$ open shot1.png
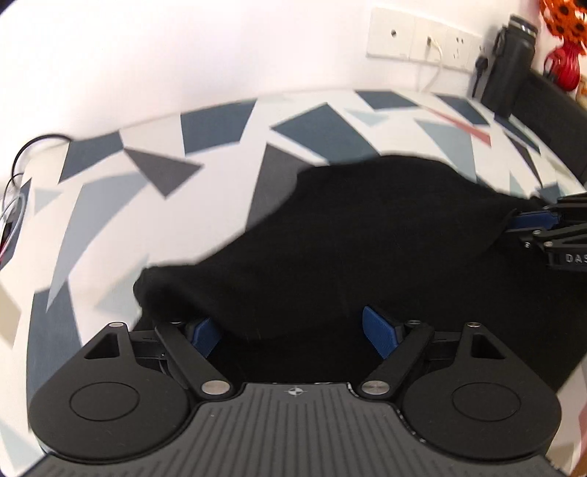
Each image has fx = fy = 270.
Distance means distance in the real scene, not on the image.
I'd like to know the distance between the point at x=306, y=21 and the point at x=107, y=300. Approximately 39.9 cm
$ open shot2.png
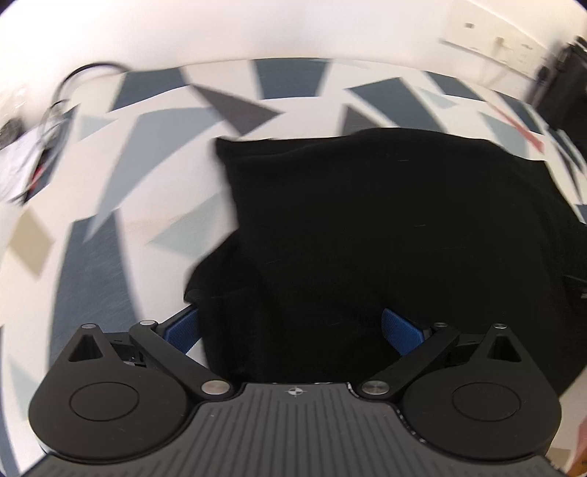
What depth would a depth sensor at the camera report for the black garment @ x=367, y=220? Approximately 17.7 cm
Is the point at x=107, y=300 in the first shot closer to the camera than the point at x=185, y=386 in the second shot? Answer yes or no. No
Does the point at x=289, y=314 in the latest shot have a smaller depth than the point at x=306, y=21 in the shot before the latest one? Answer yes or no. Yes
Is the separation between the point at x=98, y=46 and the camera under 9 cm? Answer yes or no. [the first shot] No
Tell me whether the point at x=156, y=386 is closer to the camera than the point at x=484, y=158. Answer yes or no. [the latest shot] Yes
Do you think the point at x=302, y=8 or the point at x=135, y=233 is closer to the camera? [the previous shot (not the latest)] The point at x=135, y=233
